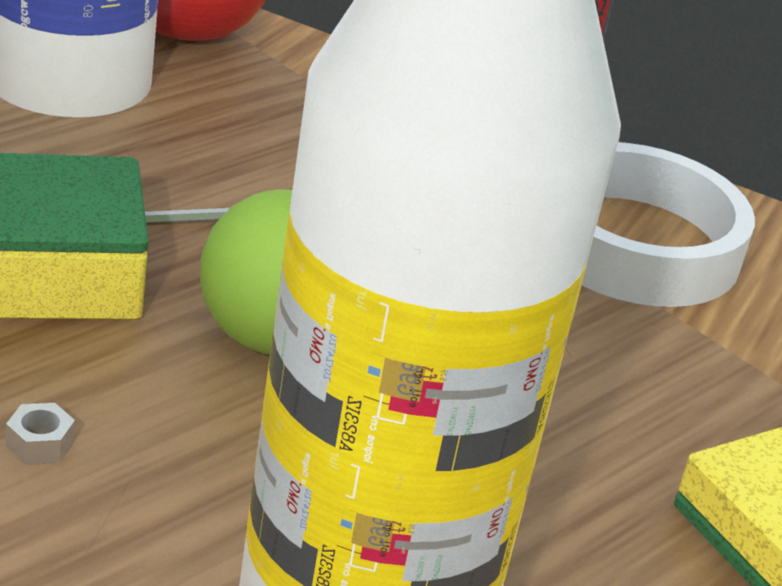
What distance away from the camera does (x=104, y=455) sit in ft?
1.811

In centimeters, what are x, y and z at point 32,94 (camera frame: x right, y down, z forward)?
(-15.8, -8.7, 72.7)

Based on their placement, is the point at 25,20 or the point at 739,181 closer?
the point at 25,20

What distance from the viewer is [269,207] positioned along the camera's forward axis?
0.588 metres

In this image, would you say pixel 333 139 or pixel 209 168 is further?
pixel 209 168

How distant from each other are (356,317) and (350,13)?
0.071 m

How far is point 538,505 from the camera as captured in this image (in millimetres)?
564

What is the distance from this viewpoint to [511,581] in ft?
1.743

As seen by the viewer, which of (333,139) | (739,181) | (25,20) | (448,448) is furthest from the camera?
(739,181)

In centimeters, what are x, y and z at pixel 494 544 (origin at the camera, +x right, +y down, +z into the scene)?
(2.8, 6.7, 44.3)

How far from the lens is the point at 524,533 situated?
551 mm

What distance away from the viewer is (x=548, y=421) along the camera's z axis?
60.3 centimetres

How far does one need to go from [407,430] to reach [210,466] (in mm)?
164

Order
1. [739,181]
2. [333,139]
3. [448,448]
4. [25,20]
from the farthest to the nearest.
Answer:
[739,181]
[25,20]
[448,448]
[333,139]

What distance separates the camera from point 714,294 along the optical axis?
2.251ft

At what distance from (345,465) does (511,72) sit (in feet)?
0.372

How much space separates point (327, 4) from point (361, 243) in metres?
1.997

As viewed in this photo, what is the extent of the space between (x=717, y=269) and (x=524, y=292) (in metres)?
0.305

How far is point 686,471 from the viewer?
0.564 m

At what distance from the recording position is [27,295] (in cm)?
59.9

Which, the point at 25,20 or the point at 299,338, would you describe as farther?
the point at 25,20

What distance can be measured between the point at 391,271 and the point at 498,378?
4.1 centimetres

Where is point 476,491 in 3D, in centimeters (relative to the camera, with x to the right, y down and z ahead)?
(2.2, 5.1, 42.3)
